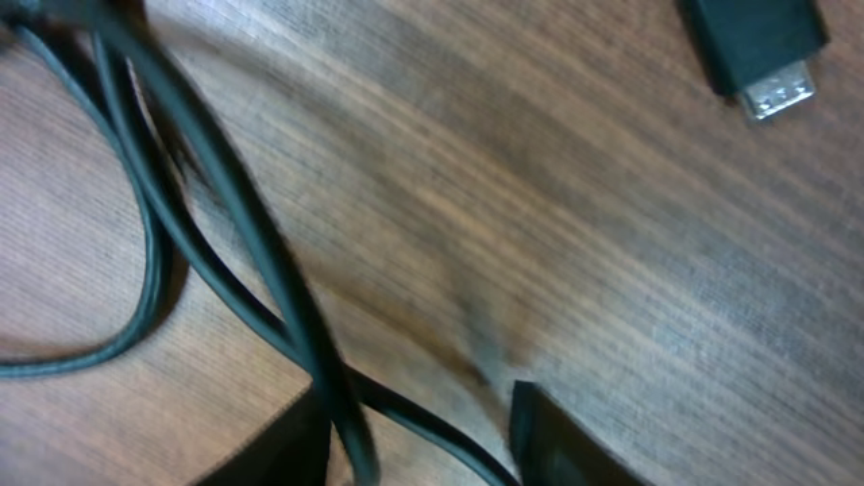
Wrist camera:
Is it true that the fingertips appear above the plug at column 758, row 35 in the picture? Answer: No.
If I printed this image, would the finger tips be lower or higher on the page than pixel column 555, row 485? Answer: In the image, the finger tips appear higher than pixel column 555, row 485.
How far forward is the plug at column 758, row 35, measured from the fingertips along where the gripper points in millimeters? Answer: I'd say 10 mm.
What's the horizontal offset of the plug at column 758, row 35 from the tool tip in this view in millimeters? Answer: 56 mm right, approximately.
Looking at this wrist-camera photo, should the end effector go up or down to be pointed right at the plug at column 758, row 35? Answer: I'd say up.
